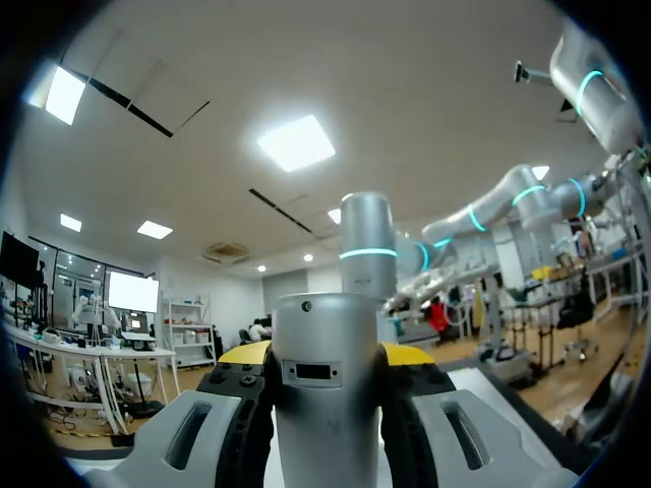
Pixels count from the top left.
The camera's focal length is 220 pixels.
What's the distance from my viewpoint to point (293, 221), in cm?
353.3 cm
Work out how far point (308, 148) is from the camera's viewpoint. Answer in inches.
77.6 in
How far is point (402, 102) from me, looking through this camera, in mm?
1556 mm
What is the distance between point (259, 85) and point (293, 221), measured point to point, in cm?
240.8 cm
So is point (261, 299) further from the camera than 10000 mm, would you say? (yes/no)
no
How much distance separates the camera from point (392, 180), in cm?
276.5 cm
